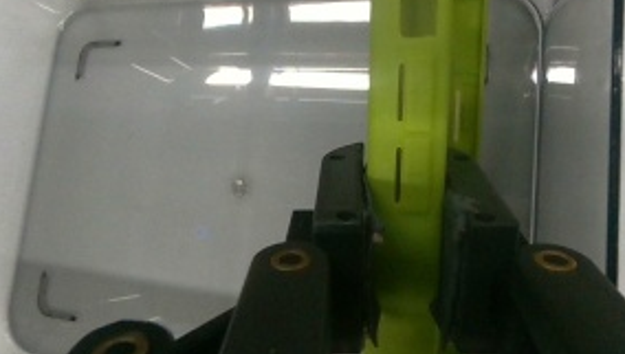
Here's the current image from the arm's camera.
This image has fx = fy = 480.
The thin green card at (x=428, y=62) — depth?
About 7.8 cm
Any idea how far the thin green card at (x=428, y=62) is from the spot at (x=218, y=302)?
About 14.9 cm
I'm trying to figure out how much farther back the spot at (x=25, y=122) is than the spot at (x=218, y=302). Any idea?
About 4.7 cm
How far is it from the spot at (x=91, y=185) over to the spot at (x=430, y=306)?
About 18.6 cm
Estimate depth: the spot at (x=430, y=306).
About 8.6 cm
